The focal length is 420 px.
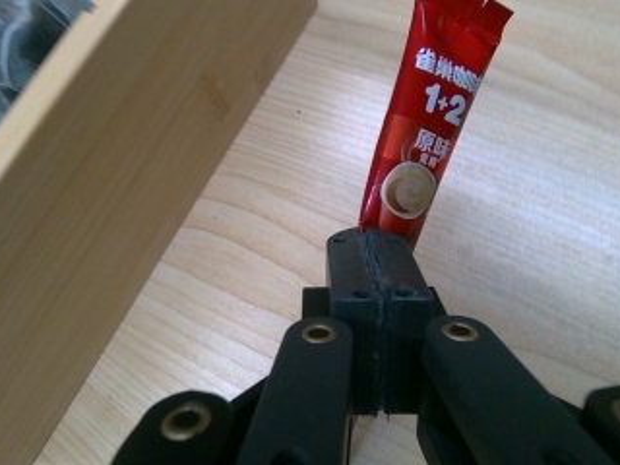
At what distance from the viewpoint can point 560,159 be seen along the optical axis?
14.7 cm

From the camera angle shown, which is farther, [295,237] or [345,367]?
[295,237]

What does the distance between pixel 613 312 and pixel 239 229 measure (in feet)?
0.443

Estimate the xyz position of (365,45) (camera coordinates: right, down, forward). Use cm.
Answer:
(2.4, -8.2, 18.4)

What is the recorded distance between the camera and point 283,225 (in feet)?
0.551

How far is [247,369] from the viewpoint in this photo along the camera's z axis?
155mm

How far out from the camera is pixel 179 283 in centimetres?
17.2

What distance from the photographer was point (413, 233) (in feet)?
0.353

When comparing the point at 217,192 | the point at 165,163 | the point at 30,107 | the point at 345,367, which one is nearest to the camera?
the point at 345,367

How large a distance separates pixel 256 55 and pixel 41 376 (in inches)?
5.78

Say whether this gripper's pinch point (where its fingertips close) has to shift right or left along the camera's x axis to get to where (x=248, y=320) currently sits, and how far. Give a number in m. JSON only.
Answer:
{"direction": "left", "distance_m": 0.036}

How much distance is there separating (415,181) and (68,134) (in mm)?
98

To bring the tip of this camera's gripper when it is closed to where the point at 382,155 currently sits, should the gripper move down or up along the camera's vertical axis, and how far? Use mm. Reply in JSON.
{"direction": "up", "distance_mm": 26}

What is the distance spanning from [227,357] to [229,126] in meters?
0.094

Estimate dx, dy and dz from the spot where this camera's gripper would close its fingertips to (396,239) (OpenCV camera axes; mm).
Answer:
(7, -7, -11)

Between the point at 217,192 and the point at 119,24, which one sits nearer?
the point at 119,24

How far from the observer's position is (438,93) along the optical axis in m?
0.087

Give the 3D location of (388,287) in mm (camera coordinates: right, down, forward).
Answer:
(15, 11, 81)

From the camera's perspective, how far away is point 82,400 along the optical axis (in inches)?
6.60

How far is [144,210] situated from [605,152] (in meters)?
0.168

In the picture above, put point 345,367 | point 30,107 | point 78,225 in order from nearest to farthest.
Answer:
point 345,367 → point 30,107 → point 78,225

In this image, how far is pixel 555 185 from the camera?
0.475 feet

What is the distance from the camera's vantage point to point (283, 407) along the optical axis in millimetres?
56

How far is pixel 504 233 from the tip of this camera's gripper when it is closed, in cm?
6.4

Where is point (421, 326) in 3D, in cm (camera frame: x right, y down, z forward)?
(2.1, 1.8, 7.7)

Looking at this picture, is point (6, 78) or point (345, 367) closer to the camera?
point (345, 367)

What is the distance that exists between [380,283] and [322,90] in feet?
0.403
